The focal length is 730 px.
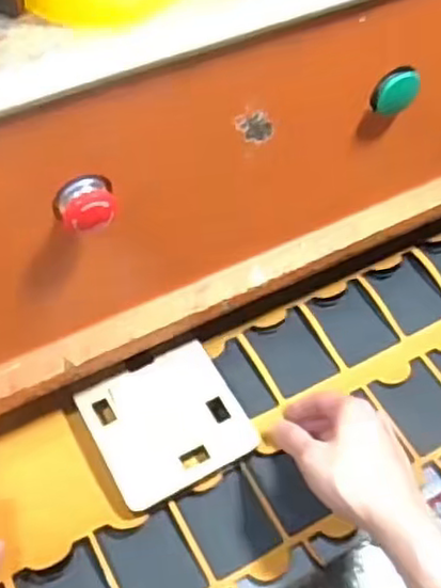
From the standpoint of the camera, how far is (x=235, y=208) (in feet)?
1.997

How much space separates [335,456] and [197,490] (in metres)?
0.156

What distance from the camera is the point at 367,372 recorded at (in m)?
0.716

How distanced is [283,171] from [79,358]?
0.230 m

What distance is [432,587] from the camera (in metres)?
0.464

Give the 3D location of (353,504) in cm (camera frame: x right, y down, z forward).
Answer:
(9.4, 14.8, 51.2)

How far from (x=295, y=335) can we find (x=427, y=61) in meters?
0.295

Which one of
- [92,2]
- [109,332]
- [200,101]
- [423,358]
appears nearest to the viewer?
[92,2]

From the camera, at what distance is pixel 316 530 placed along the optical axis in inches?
24.56

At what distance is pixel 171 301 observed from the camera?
64.5 cm

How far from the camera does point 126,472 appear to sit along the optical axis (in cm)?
62.6

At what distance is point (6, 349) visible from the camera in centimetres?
74.6

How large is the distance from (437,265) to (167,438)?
354 millimetres

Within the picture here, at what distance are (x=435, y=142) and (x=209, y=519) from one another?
0.391 meters

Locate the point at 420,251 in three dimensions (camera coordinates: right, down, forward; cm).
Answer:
(21.8, -4.7, 79.1)

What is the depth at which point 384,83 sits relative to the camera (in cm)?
56.5

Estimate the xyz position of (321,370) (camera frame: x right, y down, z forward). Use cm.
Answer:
(10.1, 7.6, 72.1)

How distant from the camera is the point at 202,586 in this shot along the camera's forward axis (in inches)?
23.64

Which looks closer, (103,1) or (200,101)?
(103,1)

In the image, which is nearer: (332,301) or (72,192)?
(72,192)

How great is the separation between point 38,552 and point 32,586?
0.027 meters

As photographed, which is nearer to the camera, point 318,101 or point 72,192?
point 72,192

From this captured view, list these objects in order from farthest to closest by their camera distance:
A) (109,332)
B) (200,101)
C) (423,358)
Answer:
(423,358)
(109,332)
(200,101)
